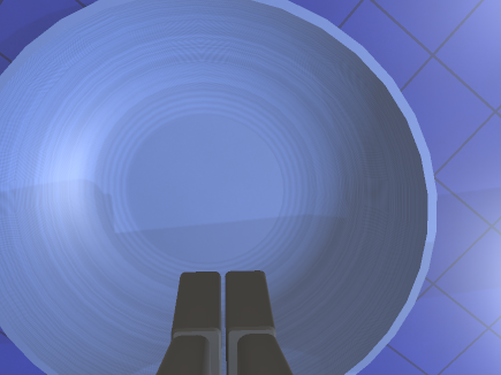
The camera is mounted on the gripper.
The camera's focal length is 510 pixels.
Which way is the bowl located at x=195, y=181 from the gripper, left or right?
Hmm, left.

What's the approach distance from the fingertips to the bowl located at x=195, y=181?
8.6 cm or so.

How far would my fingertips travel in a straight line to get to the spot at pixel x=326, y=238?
Estimated at 9.1 cm.

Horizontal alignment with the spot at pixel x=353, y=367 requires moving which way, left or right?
The answer is right.

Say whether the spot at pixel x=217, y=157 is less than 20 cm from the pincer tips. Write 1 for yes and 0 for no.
1

